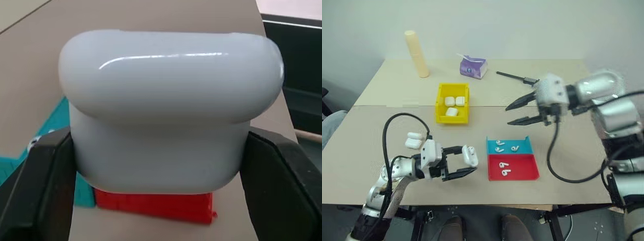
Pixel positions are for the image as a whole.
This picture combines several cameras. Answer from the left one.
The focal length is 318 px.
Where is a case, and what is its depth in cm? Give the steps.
Location: (169, 122)
Edge pixels: (70, 111), (260, 114)
Size in the image = √((260 - 70)² + (114 - 111)²) = 190 px
Actual size ≈ 4.8 cm
Distance from the camera = focal length × actual size / size in the image = 318 × 4.8 / 190 = 8.0 cm
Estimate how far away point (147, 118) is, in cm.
7.4
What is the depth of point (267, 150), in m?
0.079
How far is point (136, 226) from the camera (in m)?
0.180
